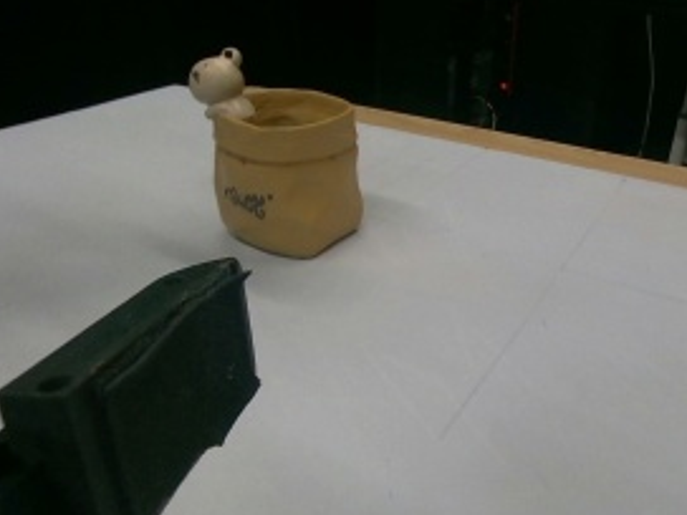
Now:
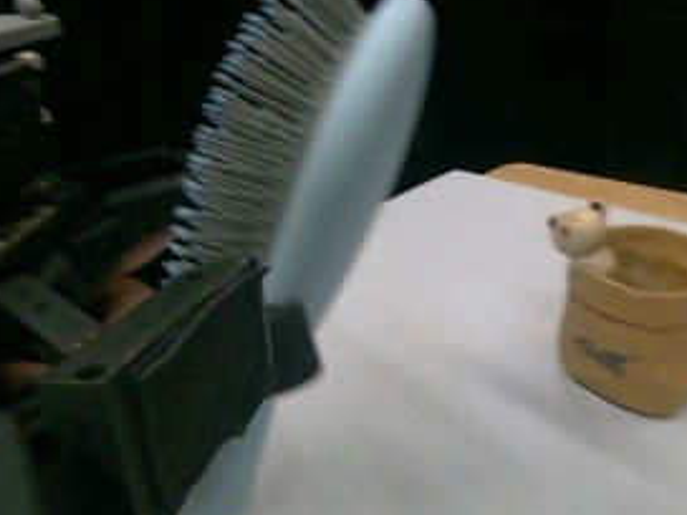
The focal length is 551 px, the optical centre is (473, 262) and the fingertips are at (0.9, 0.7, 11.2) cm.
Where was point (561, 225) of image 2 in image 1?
[194, 71]
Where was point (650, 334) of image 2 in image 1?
[277, 170]
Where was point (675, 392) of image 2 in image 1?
[311, 229]
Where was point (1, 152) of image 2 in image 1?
out of view
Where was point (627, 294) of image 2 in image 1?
[251, 130]
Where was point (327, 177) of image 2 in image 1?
out of view
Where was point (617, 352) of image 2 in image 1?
[256, 194]
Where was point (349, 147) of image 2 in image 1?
out of view
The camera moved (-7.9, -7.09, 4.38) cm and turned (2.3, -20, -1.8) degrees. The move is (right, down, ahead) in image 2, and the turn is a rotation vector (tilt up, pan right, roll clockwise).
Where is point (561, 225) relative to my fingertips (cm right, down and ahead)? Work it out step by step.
In image 1: (194, 71)
Lens distortion: small
Without the rotation = (194, 71) rotated by (-2.3, 20, 1.8) degrees = (414, 108)
Shift in x = 414 - 561 = -147 px
Pixels from centre = 414 - 473 = -59 px
Depth = (focal length · move right - pixels from centre · move ahead) / shift = (551 · (-7.9) - (-59) · 4.38) / (-147) = (-4352.9 - (-258.42)) / (-147) = -4094.48 / (-147) = 27.9 cm
Right of the camera = (x - centre x) · depth / focal length = (561 - 473) · 27.9 / 551 = 4.5 cm
Down from the camera = (y - centre y) · depth / focal length = (225 - 262) · 27.9 / 551 = -1.9 cm
From the fingertips = (right, down, depth) - fingertips = (4.5, -1.9, 27.9) - (0.9, 0.7, 11.2) = (3.6, -2.6, 16.7) cm
Would the fingertips close on that exact spot? no
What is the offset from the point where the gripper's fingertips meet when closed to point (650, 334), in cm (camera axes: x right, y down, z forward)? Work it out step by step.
In image 1: (277, 170)
Lens distortion: small
Without the rotation = (277, 170) rotated by (-2.3, 20, 1.8) degrees = (480, 195)
Shift in x = 480 - 650 = -170 px
Pixels from centre = 480 - 473 = 7 px
Depth = (focal length · move right - pixels from centre · move ahead) / shift = (551 · (-7.9) - 7 · 4.38) / (-170) = (-4352.9 - 30.66) / (-170) = -4383.56 / (-170) = 25.8 cm
Right of the camera = (x - centre x) · depth / focal length = (650 - 473) · 25.8 / 551 = 8.3 cm
Down from the camera = (y - centre y) · depth / focal length = (334 - 262) · 25.8 / 551 = 3.4 cm
From the fingertips = (right, down, depth) - fingertips = (8.3, 3.4, 25.8) - (0.9, 0.7, 11.2) = (7.4, 2.7, 14.6) cm
Would the fingertips close on that exact spot? no
